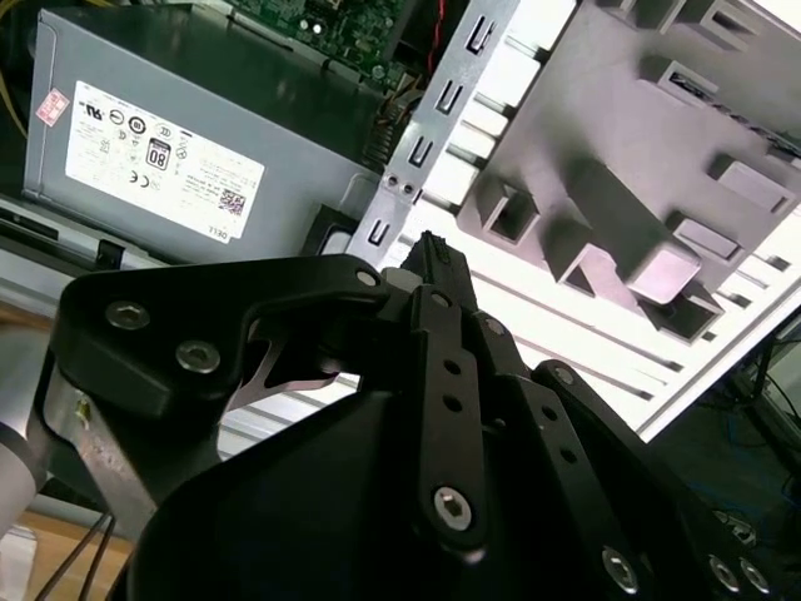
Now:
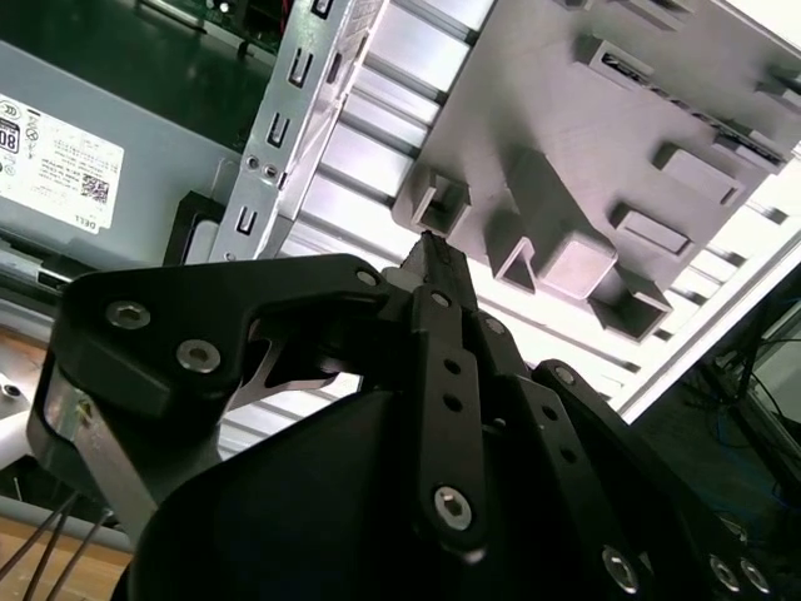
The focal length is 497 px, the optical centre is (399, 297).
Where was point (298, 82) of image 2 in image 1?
[445, 109]
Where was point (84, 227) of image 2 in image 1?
[216, 237]
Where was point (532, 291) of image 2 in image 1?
[592, 294]
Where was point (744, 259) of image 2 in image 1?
[788, 264]
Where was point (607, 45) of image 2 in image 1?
[676, 65]
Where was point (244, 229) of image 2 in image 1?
[375, 240]
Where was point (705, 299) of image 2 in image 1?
[749, 302]
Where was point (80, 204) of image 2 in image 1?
[216, 216]
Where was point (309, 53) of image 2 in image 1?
[459, 85]
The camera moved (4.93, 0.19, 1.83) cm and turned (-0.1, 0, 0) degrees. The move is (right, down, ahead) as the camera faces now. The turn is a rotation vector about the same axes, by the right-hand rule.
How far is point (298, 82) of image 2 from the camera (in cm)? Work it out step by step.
In image 1: (445, 109)
Lens distortion: small
With the camera's turn undone = (445, 109) rotated by (0.1, 0, 0) degrees = (445, 108)
Shift in x = 445 - 298 = 147 px
Pixels from centre = 445 - 399 = 46 px
Depth = (focal length * move right - pixels from centre * move ahead) / shift = (497 * 4.93 - 46 * 1.83) / 147 = (2450.21 - 84.18) / 147 = 2366.03 / 147 = 16.1 cm
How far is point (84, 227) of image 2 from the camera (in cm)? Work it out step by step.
In image 1: (216, 237)
Lens distortion: small
With the camera's turn undone = (216, 237) rotated by (0.1, 0, 0) degrees = (216, 236)
Shift in x = 216 - 84 = 132 px
Pixels from centre = 216 - 399 = -183 px
Depth = (focal length * move right - pixels from centre * move ahead) / shift = (497 * 4.93 - (-183) * 1.83) / 132 = (2450.21 - (-334.89)) / 132 = 2785.1 / 132 = 21.1 cm
